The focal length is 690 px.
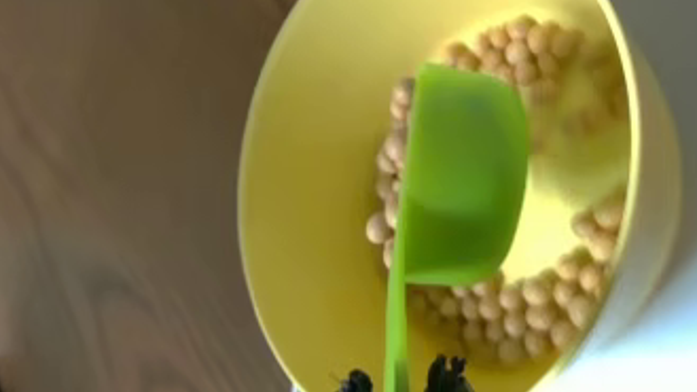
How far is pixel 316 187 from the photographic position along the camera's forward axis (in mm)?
204

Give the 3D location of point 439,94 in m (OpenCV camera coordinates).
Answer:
(0.017, -0.018, 0.124)

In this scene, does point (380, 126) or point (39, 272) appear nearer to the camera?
point (380, 126)

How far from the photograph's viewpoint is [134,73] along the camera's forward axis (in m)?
0.444

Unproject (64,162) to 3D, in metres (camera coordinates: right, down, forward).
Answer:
(-0.209, -0.025, 0.517)

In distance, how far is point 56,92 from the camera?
0.542 meters

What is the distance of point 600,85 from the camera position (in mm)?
157

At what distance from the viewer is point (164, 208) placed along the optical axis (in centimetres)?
39.9

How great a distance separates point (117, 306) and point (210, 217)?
11.4 centimetres

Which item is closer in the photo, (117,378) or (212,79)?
(212,79)

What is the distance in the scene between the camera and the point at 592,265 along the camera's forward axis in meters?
0.155

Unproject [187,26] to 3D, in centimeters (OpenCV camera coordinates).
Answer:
(-9.2, -9.7, 39.9)

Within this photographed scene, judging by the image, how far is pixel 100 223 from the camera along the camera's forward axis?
18.10 inches

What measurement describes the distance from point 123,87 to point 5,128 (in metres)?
0.236

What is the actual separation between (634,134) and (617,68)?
0.053m

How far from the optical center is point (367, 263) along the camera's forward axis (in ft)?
0.669

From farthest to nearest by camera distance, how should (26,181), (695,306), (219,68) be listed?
(26,181), (219,68), (695,306)

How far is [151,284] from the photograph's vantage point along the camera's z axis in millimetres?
401

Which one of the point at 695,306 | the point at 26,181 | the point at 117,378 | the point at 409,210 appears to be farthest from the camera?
the point at 26,181

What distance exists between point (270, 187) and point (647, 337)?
107 millimetres

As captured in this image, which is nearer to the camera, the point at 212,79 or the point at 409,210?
the point at 409,210

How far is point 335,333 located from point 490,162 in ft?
0.265

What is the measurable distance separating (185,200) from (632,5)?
0.276 meters
